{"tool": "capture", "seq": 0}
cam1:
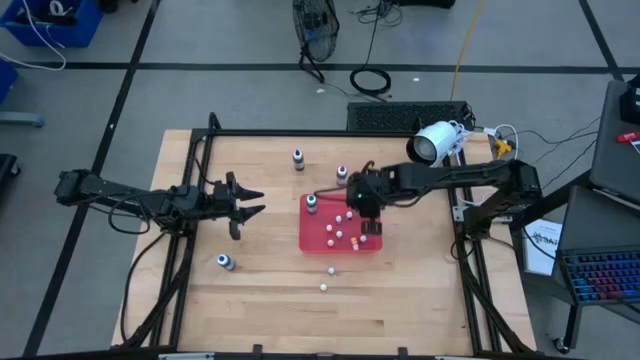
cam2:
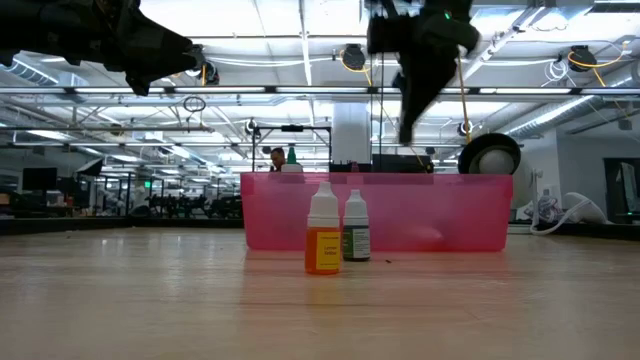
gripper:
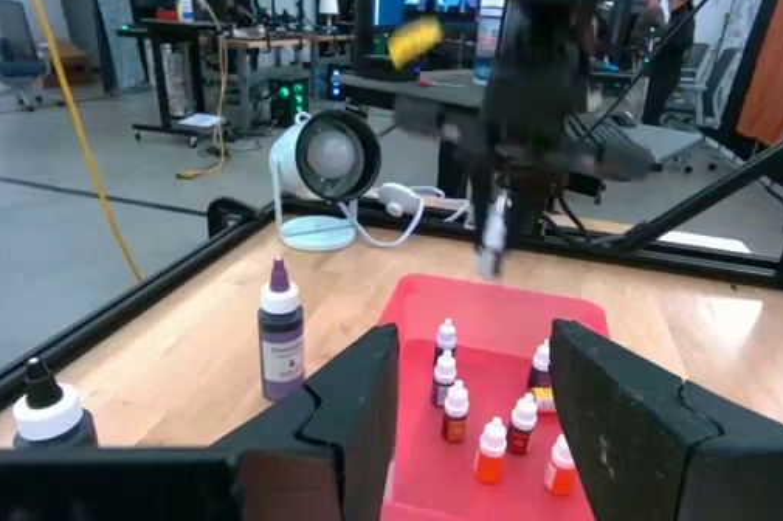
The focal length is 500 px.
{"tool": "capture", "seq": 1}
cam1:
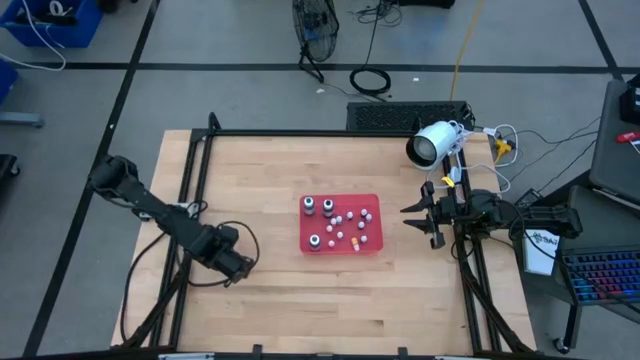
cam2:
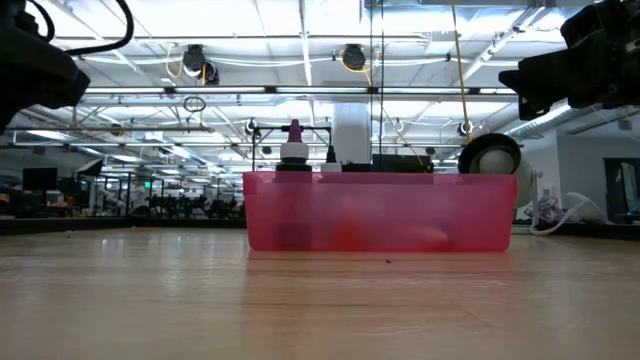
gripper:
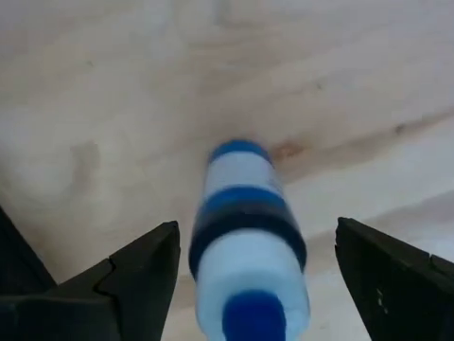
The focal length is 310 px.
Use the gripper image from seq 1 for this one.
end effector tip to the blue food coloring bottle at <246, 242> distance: 26 mm
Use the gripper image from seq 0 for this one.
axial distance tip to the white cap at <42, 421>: 110 mm
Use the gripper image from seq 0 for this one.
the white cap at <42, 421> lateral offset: 205 mm to the left
